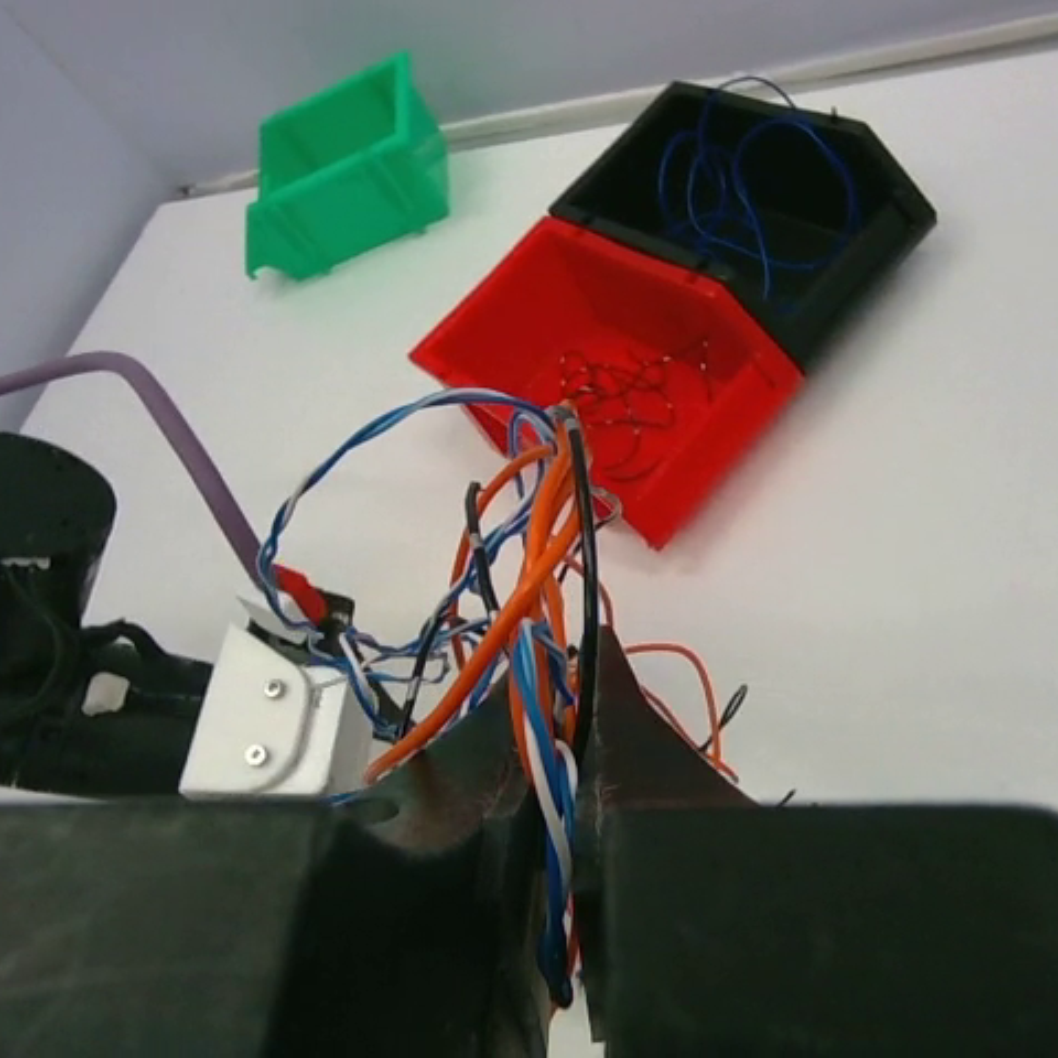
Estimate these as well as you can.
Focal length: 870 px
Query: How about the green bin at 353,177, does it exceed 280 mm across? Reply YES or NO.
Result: NO
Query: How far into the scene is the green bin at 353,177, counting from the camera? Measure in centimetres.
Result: 63.5
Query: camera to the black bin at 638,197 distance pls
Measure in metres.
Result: 0.524
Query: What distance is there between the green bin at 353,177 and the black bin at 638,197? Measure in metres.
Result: 0.240
